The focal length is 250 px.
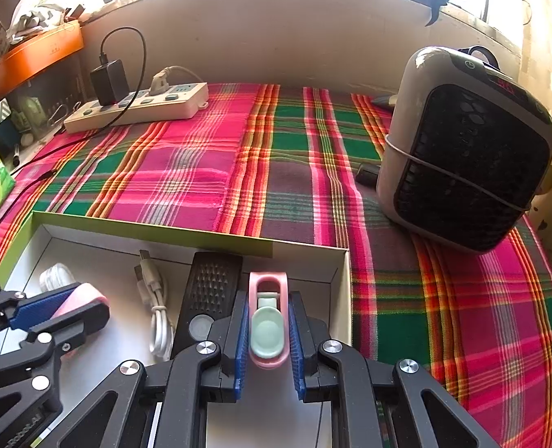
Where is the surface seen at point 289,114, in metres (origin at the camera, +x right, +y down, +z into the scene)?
(0.018, -0.137, 0.292)

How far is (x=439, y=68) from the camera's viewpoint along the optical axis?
0.303 feet

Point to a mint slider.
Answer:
[268, 321]

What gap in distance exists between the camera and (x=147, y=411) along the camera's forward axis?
0.182ft

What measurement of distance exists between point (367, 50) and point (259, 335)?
0.426m

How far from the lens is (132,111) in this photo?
277 mm

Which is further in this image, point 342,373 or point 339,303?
point 339,303

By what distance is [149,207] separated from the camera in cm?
18.2

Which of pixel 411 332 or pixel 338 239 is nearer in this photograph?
pixel 411 332

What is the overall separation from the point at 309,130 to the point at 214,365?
25.3cm

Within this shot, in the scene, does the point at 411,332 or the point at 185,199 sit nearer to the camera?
the point at 411,332

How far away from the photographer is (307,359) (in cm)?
7.3

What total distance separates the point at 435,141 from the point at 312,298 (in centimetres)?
11.5

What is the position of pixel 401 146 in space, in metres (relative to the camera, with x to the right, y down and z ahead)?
(0.076, -0.047, 0.133)

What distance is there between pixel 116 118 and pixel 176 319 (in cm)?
29.9

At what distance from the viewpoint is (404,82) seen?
12.0 centimetres

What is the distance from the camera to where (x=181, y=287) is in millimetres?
139

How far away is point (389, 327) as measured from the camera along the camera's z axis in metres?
0.128
